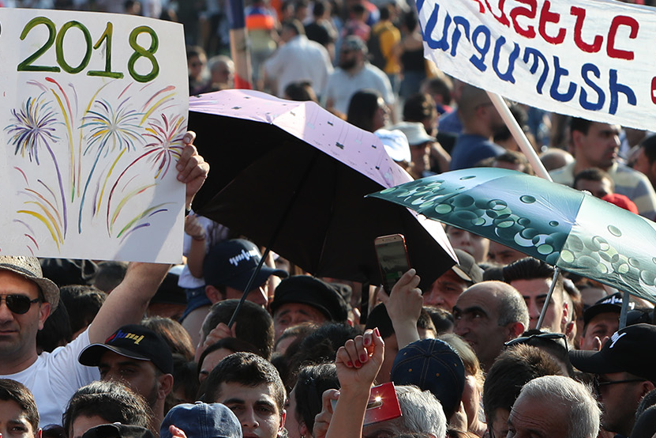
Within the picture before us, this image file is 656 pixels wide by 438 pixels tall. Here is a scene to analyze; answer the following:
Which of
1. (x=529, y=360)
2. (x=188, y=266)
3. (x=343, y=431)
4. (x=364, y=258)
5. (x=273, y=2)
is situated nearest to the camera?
(x=343, y=431)

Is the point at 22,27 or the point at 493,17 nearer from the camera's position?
the point at 22,27

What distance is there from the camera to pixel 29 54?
14887mm

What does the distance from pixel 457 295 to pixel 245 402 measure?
546cm

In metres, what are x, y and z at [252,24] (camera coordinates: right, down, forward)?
(-0.95, -2.44, 47.57)

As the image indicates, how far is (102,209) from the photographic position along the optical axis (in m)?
14.5

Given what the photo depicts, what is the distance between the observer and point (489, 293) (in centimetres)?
1564

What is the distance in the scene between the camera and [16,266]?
14.8m

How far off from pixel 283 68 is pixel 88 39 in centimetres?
2053

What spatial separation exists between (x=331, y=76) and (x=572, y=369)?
63.8 feet

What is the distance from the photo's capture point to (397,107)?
36.9 m

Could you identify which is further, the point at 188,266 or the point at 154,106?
the point at 188,266

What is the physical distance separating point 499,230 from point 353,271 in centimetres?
206

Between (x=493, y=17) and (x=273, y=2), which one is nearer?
(x=493, y=17)

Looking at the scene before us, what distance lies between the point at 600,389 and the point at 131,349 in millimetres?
1789

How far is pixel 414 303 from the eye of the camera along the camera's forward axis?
14189 mm

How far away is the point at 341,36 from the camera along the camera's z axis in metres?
53.1

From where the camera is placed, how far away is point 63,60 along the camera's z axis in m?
14.8

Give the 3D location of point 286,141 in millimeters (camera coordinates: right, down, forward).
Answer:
(-176, -323, 15850)

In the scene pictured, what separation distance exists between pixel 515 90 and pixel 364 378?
7297 mm

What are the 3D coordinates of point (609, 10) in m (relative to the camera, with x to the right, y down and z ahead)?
(1.30, -0.96, 17.48)

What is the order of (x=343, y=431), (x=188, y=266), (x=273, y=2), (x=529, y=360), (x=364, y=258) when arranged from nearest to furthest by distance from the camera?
(x=343, y=431)
(x=529, y=360)
(x=364, y=258)
(x=188, y=266)
(x=273, y=2)

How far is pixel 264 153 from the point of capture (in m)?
15.9
